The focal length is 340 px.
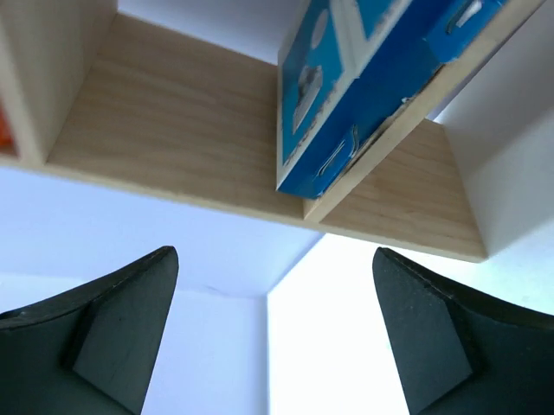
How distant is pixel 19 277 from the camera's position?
2.657ft

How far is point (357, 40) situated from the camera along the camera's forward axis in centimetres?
18.0

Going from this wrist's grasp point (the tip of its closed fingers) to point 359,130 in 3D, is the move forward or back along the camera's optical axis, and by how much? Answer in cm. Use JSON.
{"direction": "forward", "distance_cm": 5.6}

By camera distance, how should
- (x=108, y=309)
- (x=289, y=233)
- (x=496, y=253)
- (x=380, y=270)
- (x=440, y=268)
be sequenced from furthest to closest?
1. (x=289, y=233)
2. (x=440, y=268)
3. (x=496, y=253)
4. (x=380, y=270)
5. (x=108, y=309)

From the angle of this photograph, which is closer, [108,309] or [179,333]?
[108,309]

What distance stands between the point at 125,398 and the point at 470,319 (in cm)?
9.7

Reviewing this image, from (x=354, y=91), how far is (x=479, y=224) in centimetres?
27.6

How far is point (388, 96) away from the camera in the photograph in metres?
0.182

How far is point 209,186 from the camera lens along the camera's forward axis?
274 mm

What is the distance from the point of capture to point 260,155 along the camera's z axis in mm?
311

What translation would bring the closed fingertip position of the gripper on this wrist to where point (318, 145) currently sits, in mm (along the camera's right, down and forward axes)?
(30, -58, 70)

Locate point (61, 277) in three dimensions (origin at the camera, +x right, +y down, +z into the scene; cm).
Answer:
(-53.5, 17.8, 84.6)

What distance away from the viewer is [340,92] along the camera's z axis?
18.9 centimetres

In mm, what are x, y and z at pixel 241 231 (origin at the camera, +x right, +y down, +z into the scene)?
(-71, 52, 711)

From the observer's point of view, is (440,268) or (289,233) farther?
(289,233)

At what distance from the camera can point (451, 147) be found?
0.437 metres

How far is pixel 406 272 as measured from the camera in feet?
0.359

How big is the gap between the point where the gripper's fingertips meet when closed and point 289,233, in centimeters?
57.8

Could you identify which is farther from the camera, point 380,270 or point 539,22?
point 539,22

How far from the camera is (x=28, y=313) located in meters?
0.076

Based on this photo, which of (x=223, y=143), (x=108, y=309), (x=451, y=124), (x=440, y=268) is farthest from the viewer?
(x=451, y=124)

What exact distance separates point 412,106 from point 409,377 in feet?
0.452

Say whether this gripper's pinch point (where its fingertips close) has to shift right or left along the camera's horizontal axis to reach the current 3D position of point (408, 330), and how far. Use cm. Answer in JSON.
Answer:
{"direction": "right", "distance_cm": 4.6}

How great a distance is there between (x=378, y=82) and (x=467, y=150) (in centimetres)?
29.6

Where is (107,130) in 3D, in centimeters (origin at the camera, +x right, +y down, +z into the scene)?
(-13.1, -6.0, 26.5)

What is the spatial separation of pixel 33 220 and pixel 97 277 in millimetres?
256

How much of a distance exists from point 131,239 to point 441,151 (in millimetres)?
611
